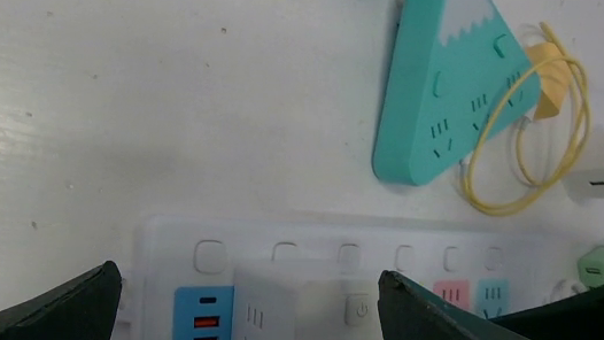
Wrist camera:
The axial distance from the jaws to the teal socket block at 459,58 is 18 cm.
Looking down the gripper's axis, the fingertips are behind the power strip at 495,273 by 9 cm.
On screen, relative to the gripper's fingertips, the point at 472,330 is lower.
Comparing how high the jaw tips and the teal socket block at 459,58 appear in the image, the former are lower.
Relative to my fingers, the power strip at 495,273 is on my right.
